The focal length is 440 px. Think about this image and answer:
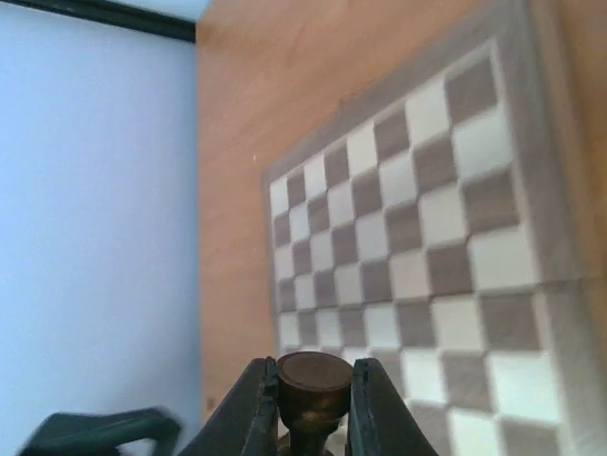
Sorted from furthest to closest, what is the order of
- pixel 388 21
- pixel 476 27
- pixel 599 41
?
pixel 388 21 > pixel 476 27 > pixel 599 41

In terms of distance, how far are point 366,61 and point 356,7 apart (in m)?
0.050

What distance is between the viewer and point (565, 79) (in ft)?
0.644

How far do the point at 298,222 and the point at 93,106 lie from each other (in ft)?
1.636

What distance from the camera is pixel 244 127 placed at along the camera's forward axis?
1.771 ft

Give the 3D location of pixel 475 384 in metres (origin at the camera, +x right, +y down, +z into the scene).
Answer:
(0.087, 0.079, 0.216)

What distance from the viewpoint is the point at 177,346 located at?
711 mm

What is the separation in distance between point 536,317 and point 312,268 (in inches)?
7.38

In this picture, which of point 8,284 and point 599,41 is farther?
point 8,284

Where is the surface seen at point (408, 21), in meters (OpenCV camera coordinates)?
(0.072, -0.141, 0.294)

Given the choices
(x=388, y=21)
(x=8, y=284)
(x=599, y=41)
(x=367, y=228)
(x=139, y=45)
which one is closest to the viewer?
(x=599, y=41)

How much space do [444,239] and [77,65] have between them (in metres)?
0.683

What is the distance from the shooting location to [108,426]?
0.603ft

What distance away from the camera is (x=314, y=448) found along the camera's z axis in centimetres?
8.5

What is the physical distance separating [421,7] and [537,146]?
0.480 feet

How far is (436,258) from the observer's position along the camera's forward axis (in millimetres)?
239

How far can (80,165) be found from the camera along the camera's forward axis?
0.675 meters

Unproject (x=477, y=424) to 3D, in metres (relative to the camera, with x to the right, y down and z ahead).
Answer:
(0.087, 0.098, 0.215)

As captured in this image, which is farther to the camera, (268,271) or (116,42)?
(116,42)

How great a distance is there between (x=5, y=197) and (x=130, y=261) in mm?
194

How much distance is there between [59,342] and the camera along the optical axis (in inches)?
24.91

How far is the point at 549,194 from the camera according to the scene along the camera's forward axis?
0.184m

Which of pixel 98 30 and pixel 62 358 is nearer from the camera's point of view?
pixel 62 358
